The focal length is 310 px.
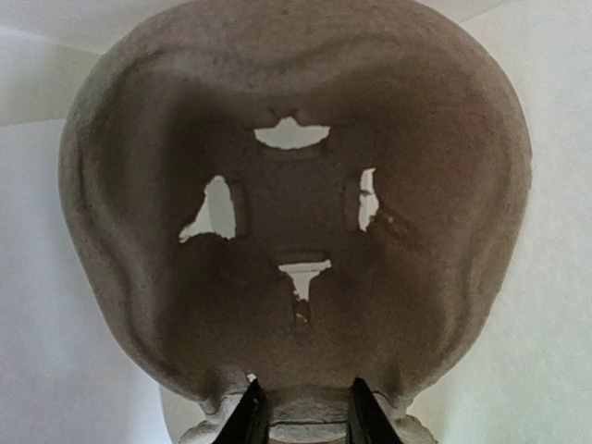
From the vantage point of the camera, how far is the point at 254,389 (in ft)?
0.27

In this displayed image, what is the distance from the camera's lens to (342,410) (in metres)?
0.08

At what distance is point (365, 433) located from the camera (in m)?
0.06
